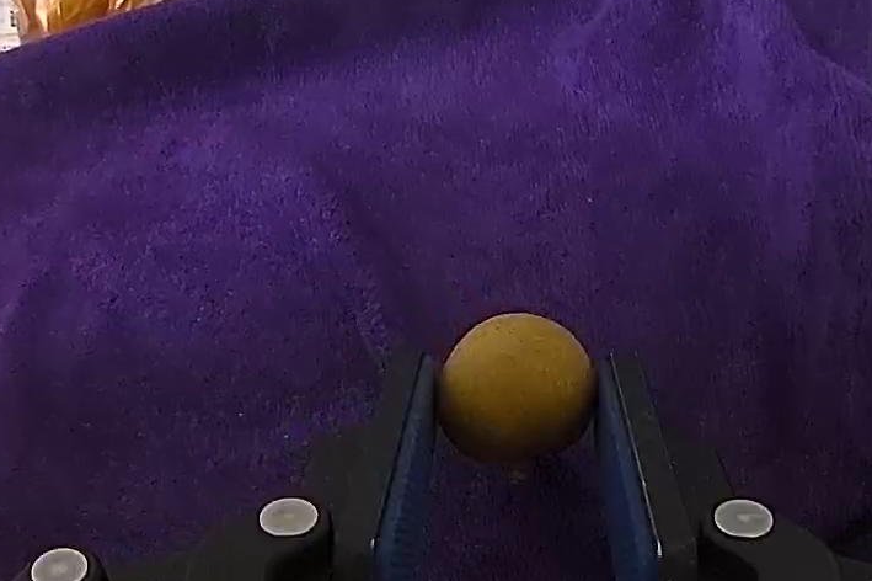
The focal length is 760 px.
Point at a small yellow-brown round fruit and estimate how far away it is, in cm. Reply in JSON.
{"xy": [517, 385], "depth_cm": 10.9}
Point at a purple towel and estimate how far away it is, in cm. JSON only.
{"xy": [80, 291], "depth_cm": 18.1}
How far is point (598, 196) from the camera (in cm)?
17.6
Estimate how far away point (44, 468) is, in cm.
14.4
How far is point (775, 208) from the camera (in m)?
0.151
